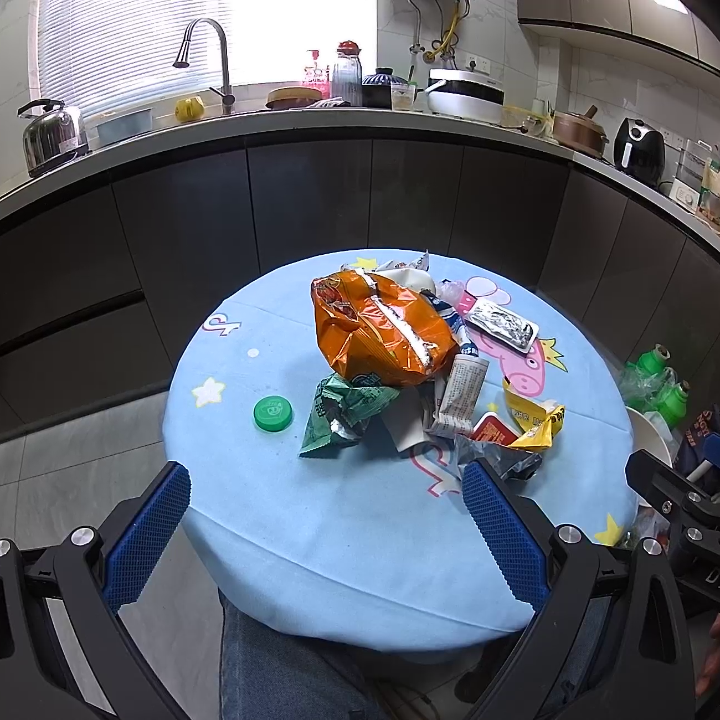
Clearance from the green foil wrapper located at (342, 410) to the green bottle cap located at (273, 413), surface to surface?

2.4 cm

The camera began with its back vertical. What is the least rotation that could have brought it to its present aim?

43°

